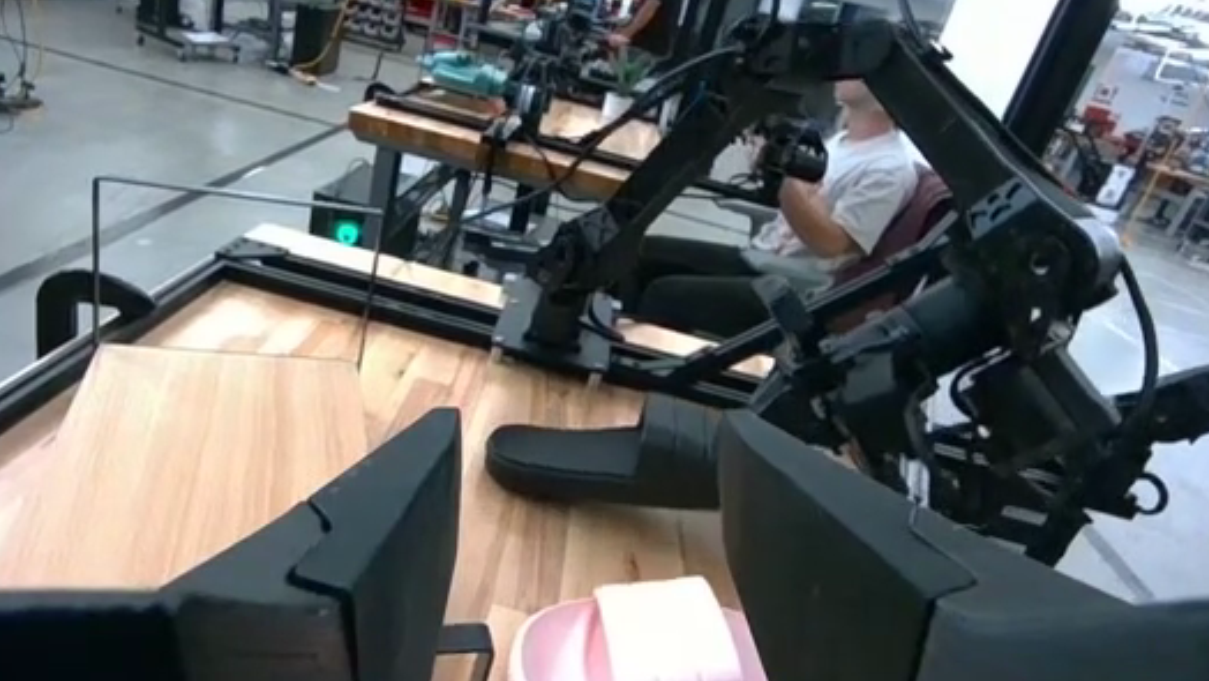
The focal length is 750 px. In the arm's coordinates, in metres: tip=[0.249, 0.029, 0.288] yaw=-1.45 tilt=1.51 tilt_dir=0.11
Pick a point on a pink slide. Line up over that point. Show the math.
Pink slide: at (633, 659)
Spot straight below the gripper: below the image
Gap right in the image ≈ 0.103 m
Gap up in the image ≈ 0.213 m
Image right, in the arm's axes = (cos(yaw), sin(yaw)) = (cos(-1.45), sin(-1.45)) = (0.121, -0.993)
Image up, in the arm's axes = (-sin(yaw), cos(yaw)) = (0.993, 0.121)
Move = gap right * image right + gap up * image up = 0.103 * (0.121, -0.993) + 0.213 * (0.993, 0.121) = (0.224, -0.077) m
New position = tip + move = (0.249, 0.029) + (0.224, -0.077) = (0.473, -0.048) m
Length of the move = sqrt(0.224^2 + (-0.077)^2) = 0.237 m
Lined up to begin with (within 0.02 m)? 0.237 >= 0.02, so no
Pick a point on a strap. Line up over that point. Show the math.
Strap: at (663, 624)
Spot straight below the gripper: below the image
Gap right in the image ≈ 0.122 m
Gap up in the image ≈ 0.235 m
Image right, in the arm's axes = (cos(yaw), sin(yaw)) = (cos(-1.45), sin(-1.45)) = (0.121, -0.993)
Image up, in the arm's axes = (-sin(yaw), cos(yaw)) = (0.993, 0.121)
Move = gap right * image right + gap up * image up = 0.122 * (0.121, -0.993) + 0.235 * (0.993, 0.121) = (0.248, -0.093) m
New position = tip + move = (0.249, 0.029) + (0.248, -0.093) = (0.497, -0.064) m
Length of the move = sqrt(0.248^2 + (-0.093)^2) = 0.265 m
Lined up to begin with (within 0.02 m)? 0.265 >= 0.02, so no
